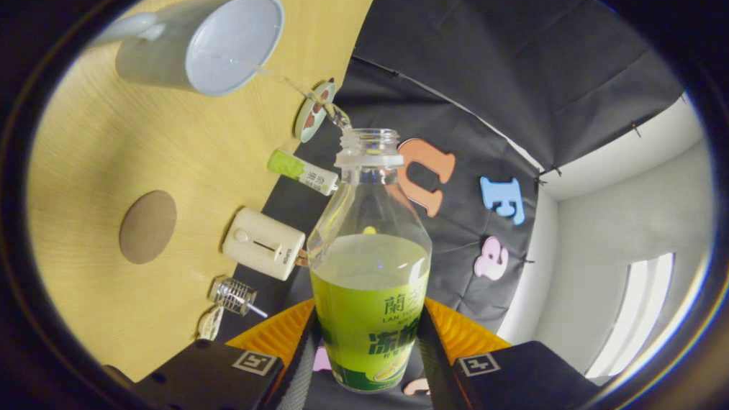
the spot at (252, 96) distance to camera: 0.347 m
depth reading for the spot at (260, 131): 0.502 m
deeper of the spot at (274, 344) and the spot at (499, 298): the spot at (499, 298)
the spot at (518, 153) camera depth: 1.115 m
